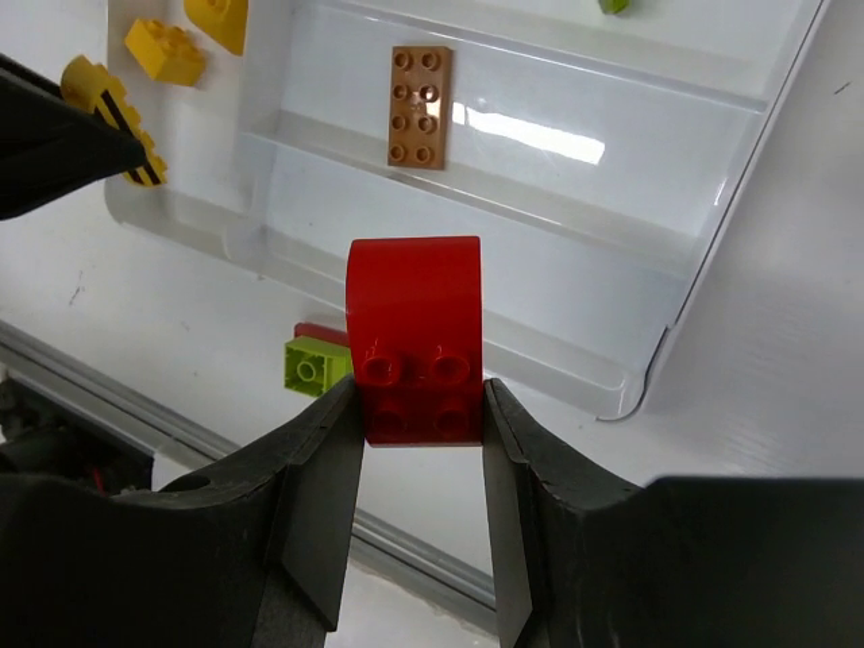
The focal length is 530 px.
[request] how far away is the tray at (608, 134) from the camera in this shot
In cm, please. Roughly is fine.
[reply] Somewhere near 27cm.
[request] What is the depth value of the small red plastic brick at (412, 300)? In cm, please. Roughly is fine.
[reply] I'd say 12cm.
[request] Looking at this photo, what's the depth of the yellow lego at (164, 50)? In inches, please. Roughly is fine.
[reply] Roughly 13in.
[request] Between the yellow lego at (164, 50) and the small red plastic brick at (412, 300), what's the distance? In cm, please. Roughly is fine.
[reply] 31cm or so.
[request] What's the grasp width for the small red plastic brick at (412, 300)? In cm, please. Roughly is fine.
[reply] Just about 3cm.
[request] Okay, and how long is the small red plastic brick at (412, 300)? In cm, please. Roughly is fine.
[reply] Estimated 5cm.
